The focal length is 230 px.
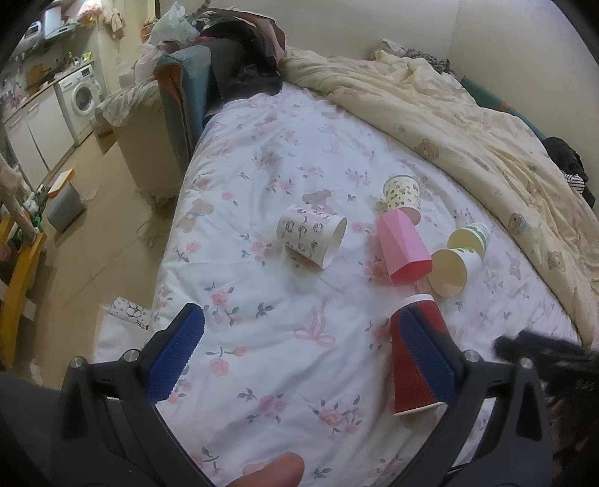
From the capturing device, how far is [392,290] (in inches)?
11.73

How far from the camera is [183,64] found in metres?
0.311

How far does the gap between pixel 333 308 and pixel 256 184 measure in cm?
23.9

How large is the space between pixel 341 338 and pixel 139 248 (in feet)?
3.023

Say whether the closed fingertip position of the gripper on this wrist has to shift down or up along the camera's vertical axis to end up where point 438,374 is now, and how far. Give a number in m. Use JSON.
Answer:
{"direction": "down", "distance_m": 0.017}

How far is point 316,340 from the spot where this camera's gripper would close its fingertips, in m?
0.140

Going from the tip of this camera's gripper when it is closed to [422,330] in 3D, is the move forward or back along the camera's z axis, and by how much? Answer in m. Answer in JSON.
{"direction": "back", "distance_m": 0.045}

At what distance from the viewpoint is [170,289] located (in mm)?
243

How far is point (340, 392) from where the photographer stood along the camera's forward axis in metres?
0.207

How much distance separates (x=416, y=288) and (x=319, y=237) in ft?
0.550

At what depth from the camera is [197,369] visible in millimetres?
196

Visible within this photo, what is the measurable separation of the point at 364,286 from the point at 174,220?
305 millimetres

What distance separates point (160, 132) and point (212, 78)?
0.271m

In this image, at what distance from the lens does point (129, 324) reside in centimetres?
48.2

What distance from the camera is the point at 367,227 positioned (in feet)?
1.181

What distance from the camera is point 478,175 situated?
408mm

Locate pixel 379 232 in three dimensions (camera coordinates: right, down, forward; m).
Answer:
(0.116, -0.013, 0.329)

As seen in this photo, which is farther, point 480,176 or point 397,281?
point 480,176

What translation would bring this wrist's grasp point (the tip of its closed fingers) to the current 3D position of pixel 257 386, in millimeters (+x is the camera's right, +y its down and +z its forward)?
(-44, 113, 67)

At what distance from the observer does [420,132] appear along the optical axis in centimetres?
48.7

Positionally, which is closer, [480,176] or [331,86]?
[480,176]

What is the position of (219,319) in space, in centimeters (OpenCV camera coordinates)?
(-9.4, 9.1, 24.5)

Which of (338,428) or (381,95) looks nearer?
(338,428)

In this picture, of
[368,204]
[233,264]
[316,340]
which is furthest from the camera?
[368,204]

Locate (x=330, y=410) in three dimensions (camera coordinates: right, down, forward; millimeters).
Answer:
(30, 178, 192)

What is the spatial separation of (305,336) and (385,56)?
4.650 feet

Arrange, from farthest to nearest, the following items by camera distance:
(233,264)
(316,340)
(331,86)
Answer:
(331,86), (233,264), (316,340)
